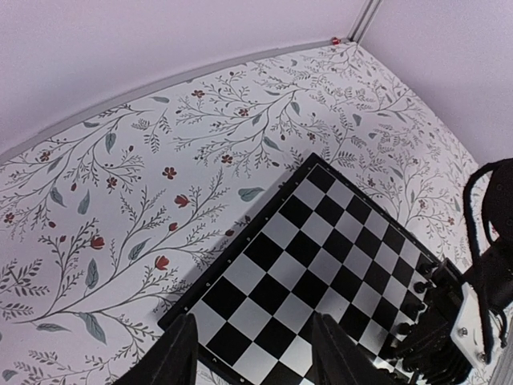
required lateral move for the glossy black-and-pale checked board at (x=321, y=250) = right
the glossy black-and-pale checked board depth along approach from fingertips (millimetres) = 171
